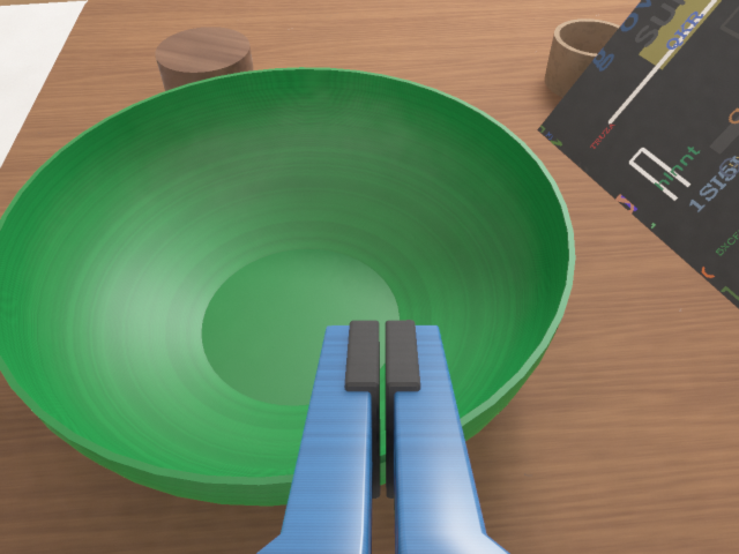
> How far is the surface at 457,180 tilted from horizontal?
54 deg.
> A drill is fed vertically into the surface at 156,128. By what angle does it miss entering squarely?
80 deg.
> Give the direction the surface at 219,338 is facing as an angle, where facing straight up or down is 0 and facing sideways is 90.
0 deg.
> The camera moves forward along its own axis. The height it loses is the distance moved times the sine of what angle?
48 deg.
